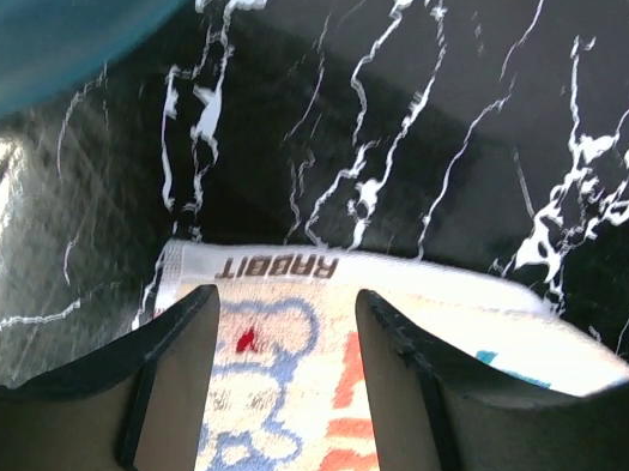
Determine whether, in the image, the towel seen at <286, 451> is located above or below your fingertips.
below

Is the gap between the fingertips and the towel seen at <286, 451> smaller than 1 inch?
no

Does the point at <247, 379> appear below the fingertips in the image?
yes

